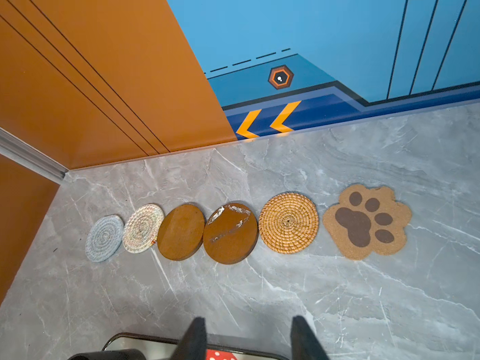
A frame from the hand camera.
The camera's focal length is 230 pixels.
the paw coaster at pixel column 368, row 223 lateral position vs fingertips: 0.186m to the right.
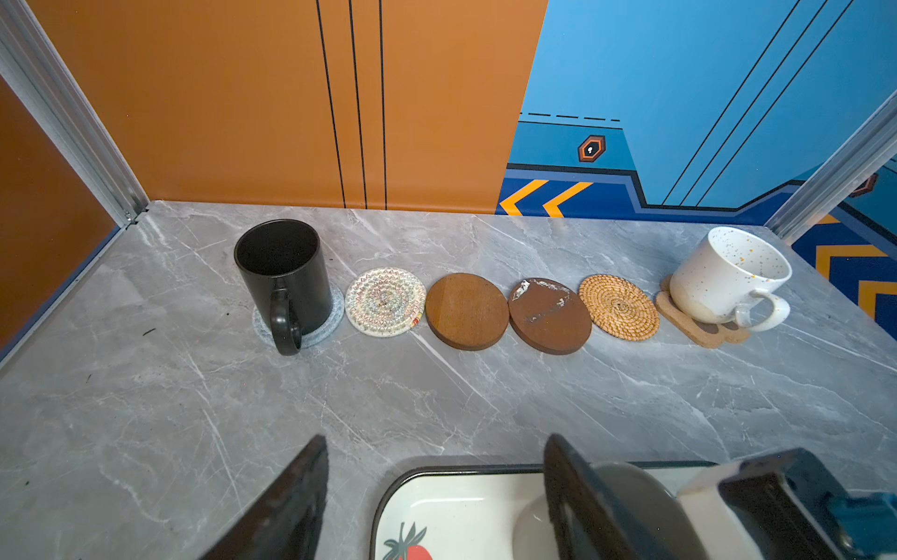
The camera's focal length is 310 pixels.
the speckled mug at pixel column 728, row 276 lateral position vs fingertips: 0.350m to the right.
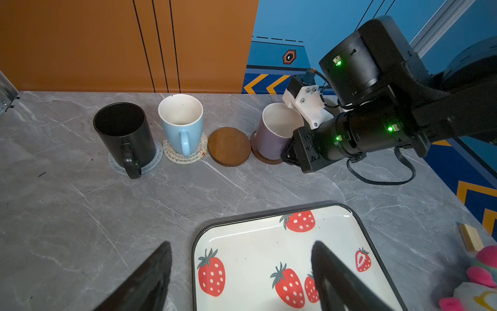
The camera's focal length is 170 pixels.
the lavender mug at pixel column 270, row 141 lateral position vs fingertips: 0.060m to the right.
